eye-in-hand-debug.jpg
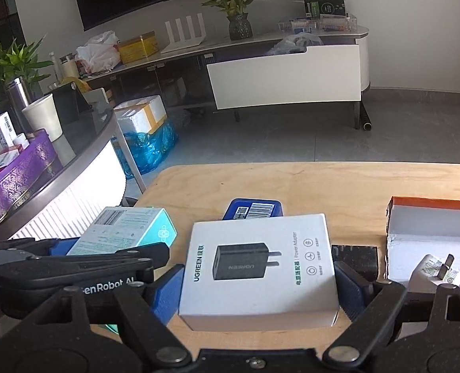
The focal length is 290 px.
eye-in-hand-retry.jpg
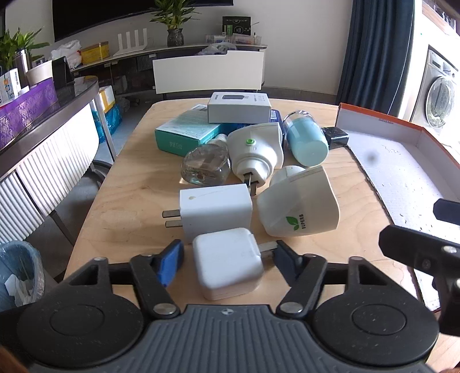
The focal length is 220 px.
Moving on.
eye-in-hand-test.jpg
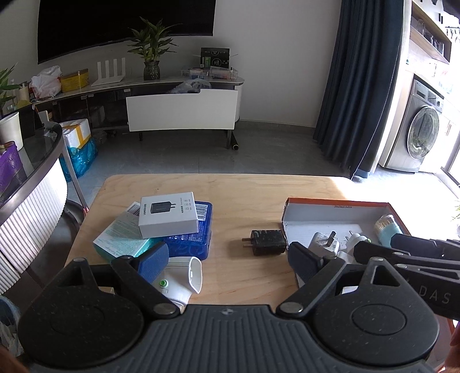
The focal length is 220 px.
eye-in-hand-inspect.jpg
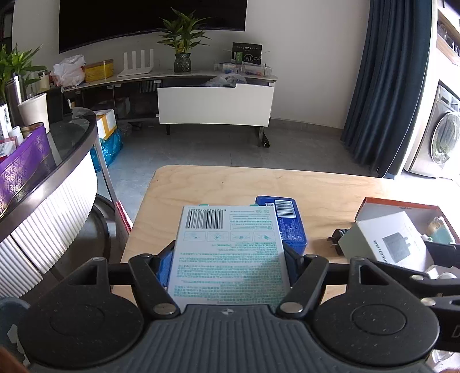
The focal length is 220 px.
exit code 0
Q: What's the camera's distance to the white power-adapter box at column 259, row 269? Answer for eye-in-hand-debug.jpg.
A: 115 millimetres.
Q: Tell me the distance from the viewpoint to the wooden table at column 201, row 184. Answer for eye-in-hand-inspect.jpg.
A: 360 millimetres.
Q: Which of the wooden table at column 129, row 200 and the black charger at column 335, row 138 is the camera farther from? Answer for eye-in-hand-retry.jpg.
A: The black charger.
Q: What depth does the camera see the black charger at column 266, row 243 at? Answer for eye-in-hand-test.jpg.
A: 276 millimetres.
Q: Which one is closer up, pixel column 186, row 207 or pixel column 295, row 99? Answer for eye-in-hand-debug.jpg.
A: Pixel column 186, row 207.
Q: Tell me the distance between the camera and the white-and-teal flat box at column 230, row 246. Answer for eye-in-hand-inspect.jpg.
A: 120 millimetres.
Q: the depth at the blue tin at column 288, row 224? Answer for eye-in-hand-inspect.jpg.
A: 253 millimetres.
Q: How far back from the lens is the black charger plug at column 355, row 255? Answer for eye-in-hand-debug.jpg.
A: 235 millimetres.
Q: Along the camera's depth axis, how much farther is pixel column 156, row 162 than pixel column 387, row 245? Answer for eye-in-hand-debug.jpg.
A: 1028 millimetres.
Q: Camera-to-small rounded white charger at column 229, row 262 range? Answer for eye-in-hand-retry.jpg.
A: 119 millimetres.
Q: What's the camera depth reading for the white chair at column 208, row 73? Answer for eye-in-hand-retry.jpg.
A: 979 millimetres.
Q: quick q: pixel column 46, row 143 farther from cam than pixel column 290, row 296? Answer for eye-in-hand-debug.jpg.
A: Yes.
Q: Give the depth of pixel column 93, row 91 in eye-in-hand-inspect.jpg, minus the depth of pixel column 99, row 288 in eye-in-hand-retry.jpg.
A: 937 millimetres.
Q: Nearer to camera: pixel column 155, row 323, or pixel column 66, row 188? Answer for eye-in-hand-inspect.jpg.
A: Pixel column 155, row 323.
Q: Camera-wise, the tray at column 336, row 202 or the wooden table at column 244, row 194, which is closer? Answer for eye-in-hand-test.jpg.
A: The tray.
